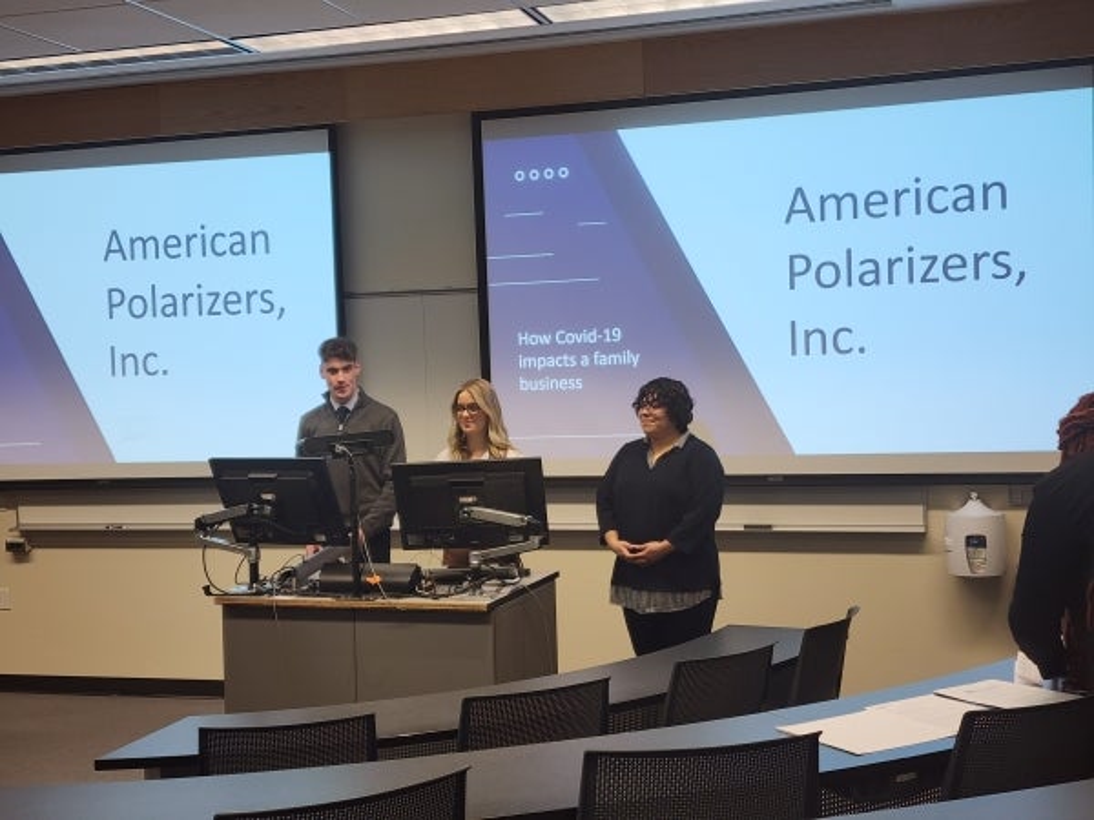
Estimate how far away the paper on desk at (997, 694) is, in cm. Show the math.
Edge pixels: (937, 689), (1075, 699)
True span ≈ 34.2 cm
Span in pixels = √((1075 − 937)² + (699 − 689)²) = 138 px
Focal length ≈ 1290 px
Depth = focal length × true span / span in pixels = 1290 × 34.2 / 138 = 319.7 cm
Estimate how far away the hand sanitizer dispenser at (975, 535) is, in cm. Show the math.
Edge pixels: (975, 492), (975, 578)
True span ≈ 37.8 cm
Span in pixels = 578 − 492 = 86 px
Depth = focal length × true span / span in pixels = 1290 × 37.8 / 86 = 567.0 cm
